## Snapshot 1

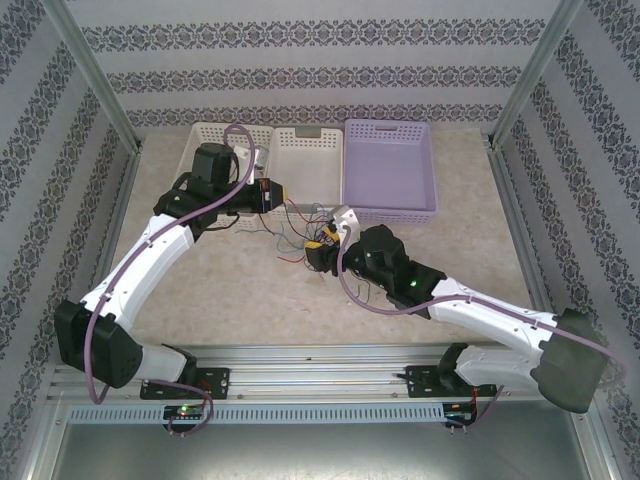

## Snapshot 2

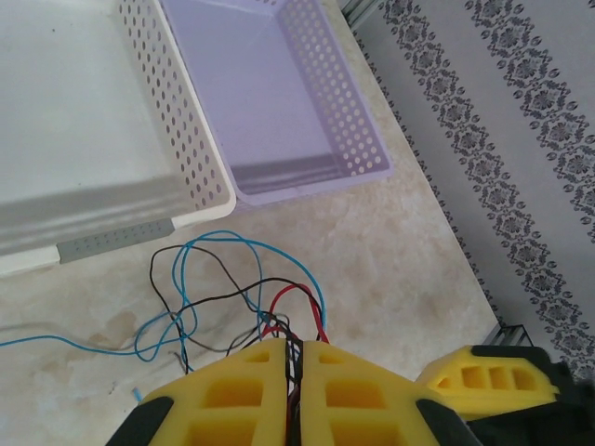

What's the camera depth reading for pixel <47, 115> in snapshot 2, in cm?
~33.3 centimetres
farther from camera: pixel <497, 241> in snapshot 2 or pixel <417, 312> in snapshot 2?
Pixel <497, 241> in snapshot 2
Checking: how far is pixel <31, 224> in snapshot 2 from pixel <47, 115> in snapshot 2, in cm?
~10.7 centimetres
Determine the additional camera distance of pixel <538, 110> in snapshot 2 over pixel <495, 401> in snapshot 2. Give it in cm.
~42.9 centimetres
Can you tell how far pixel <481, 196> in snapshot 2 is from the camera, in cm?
~70.4 centimetres
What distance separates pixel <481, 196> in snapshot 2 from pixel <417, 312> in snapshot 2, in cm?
~30.2 centimetres
